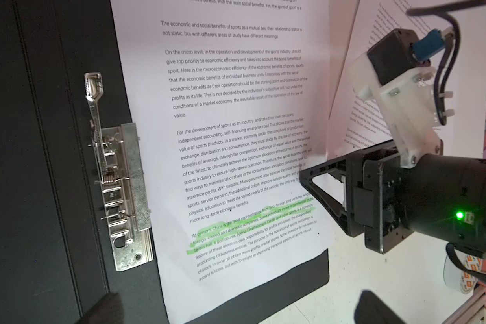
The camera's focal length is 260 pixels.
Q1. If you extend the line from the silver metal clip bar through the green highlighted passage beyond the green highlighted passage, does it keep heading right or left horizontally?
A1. Right.

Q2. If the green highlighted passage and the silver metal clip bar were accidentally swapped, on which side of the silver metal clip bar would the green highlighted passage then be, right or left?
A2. Left.

